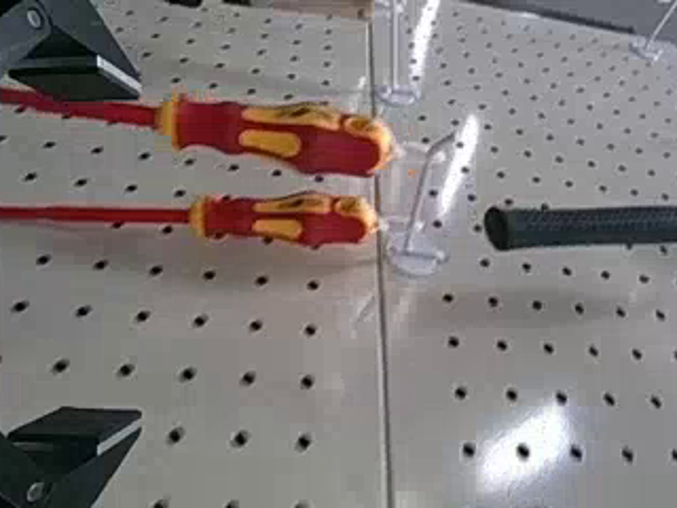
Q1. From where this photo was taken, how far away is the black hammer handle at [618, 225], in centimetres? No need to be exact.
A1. approximately 23 centimetres

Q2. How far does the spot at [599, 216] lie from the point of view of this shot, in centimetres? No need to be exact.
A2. approximately 23 centimetres

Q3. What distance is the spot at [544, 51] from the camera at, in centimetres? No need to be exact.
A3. approximately 50 centimetres

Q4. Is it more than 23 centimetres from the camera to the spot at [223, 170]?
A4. yes

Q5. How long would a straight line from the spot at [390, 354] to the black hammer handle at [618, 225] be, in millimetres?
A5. approximately 135 millimetres

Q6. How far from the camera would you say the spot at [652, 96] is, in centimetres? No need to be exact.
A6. approximately 48 centimetres

